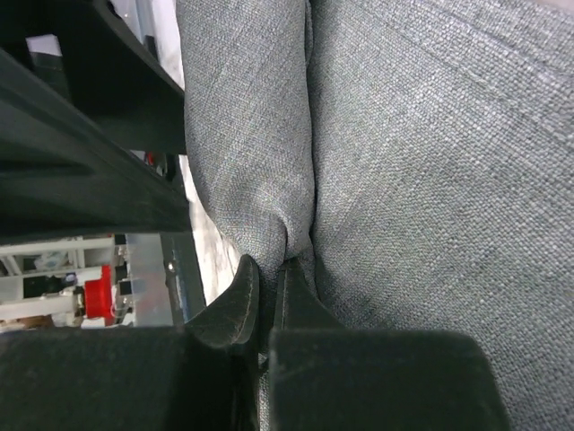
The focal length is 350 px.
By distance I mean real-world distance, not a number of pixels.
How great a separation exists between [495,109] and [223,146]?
0.281 ft

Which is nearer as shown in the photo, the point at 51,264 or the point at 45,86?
the point at 45,86

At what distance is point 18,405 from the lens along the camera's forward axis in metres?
0.030

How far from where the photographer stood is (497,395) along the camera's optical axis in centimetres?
3.1

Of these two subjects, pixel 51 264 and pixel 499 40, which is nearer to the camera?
pixel 499 40

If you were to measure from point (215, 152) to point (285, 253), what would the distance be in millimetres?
46

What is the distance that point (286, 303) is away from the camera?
0.092 m

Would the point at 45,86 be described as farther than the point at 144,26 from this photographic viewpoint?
No

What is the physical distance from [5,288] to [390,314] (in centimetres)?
264.5

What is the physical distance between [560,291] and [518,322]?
0.041 feet

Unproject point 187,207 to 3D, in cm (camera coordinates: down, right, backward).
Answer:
(-0.3, -3.5, -12.1)

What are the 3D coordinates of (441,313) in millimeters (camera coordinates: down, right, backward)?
(27, 43, -100)

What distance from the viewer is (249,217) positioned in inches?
5.15

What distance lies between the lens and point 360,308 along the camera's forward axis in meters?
0.130

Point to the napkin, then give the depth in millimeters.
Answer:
[404, 162], 108 millimeters

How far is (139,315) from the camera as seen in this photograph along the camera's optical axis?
2.224 feet

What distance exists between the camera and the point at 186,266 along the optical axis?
0.350m

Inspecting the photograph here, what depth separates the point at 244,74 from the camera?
0.123 metres
